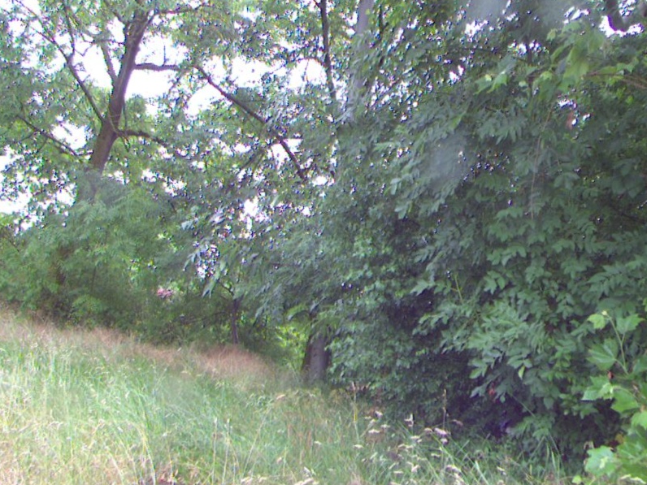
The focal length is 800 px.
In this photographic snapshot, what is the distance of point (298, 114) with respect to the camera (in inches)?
204

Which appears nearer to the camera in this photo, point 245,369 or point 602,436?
point 602,436

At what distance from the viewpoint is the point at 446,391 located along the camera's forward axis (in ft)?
20.6

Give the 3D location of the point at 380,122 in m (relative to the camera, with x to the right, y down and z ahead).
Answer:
(0.36, -0.71, 5.03)

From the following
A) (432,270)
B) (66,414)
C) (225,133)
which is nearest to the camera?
(432,270)

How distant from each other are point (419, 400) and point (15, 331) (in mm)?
9464

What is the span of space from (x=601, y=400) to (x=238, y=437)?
353cm

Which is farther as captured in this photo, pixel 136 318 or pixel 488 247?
pixel 136 318

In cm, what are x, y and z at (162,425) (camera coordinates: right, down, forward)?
(-129, 143, 644)

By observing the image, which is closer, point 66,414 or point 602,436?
point 602,436

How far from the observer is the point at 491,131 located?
4.24m

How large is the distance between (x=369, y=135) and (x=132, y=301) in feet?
41.0

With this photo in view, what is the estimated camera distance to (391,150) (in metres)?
5.35

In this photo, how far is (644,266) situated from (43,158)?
57.5 ft

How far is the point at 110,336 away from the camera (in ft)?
46.7

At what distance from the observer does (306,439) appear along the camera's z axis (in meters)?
5.72

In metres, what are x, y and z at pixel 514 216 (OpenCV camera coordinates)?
(1.04, -0.13, 4.37)

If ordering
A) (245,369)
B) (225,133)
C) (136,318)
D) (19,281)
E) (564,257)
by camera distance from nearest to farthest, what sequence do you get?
(564,257), (225,133), (245,369), (19,281), (136,318)

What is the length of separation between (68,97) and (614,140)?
12625 mm

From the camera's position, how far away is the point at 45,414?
5.95m

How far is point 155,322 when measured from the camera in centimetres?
1604

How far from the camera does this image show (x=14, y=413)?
19.9 ft

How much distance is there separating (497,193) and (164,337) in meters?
13.0
